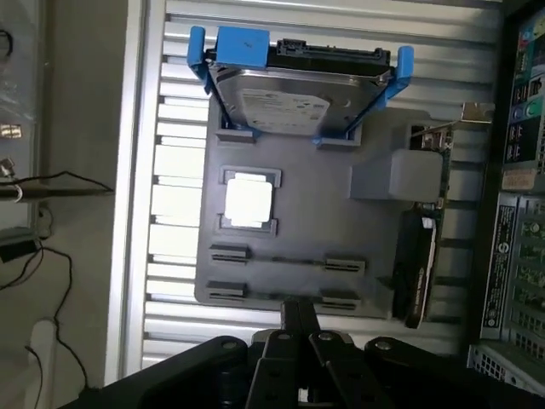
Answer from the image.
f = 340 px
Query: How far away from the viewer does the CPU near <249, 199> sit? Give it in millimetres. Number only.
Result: 312
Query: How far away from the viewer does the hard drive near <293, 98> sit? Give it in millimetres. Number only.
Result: 211
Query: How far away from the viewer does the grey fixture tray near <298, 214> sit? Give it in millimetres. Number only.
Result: 326
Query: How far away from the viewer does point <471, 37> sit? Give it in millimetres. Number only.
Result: 332
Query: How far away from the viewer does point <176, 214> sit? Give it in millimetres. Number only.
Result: 336
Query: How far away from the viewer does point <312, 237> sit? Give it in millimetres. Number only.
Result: 327
